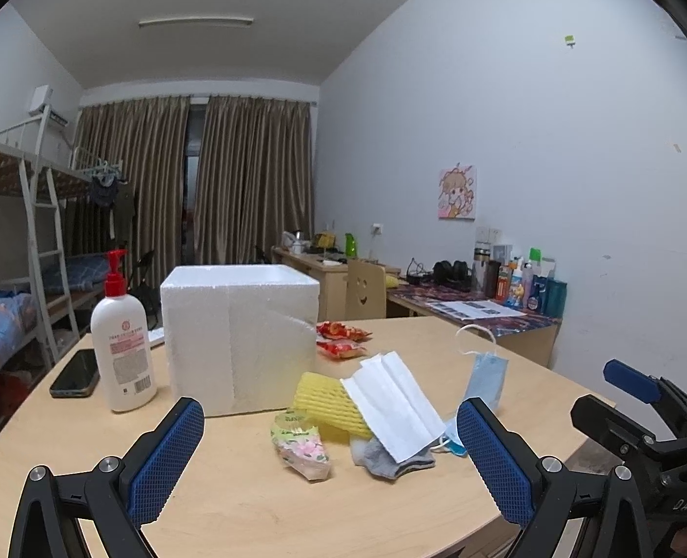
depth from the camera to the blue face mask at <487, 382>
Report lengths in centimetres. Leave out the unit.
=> 32.8
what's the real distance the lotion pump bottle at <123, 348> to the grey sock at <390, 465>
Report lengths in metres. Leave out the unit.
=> 0.320
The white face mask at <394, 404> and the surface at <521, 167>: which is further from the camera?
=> surface at <521, 167>
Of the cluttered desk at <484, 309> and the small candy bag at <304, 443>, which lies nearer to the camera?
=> small candy bag
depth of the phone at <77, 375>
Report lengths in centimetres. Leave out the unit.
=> 30.6
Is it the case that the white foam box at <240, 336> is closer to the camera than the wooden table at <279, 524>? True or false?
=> False.
